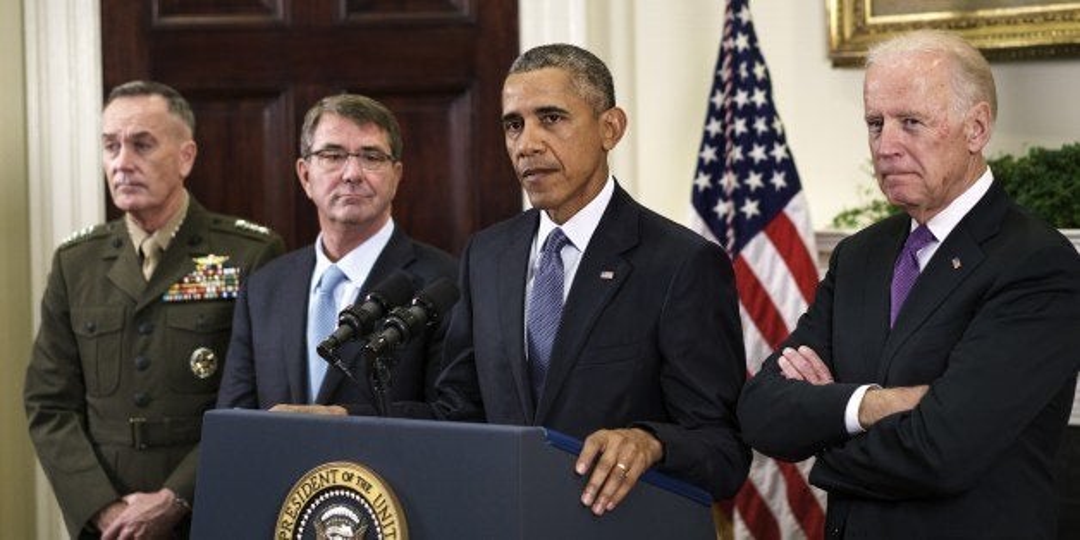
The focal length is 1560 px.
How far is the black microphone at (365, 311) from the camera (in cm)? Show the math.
Opposite edges: (318, 353), (411, 276)
Actual span across the line of sight: about 20.4 cm
Span in pixels = sqrt((411 - 318)^2 + (353 - 276)^2) = 121 px
Depth = focal length * actual span / span in pixels = 1560 * 20.4 / 121 = 263.0 cm
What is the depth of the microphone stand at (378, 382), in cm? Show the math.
Opposite edges: (376, 351), (386, 415)
Actual span across the line of sight: about 10.5 cm
Span in pixels = sqrt((386 - 376)^2 + (415 - 351)^2) = 65 px
Depth = focal length * actual span / span in pixels = 1560 * 10.5 / 65 = 252.0 cm
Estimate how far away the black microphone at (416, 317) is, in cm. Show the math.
Opposite edges: (365, 352), (457, 285)
Actual span across the line of sight: about 18.5 cm
Span in pixels = sqrt((457 - 365)^2 + (352 - 285)^2) = 114 px
Depth = focal length * actual span / span in pixels = 1560 * 18.5 / 114 = 253.2 cm
